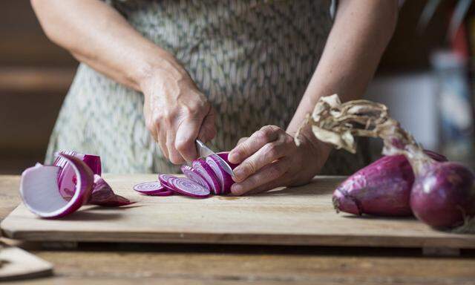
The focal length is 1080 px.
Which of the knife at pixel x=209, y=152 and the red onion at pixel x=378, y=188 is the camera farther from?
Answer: The knife
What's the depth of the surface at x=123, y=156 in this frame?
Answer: 58.9in
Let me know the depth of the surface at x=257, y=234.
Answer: 39.3in
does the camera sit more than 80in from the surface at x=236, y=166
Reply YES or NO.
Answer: NO
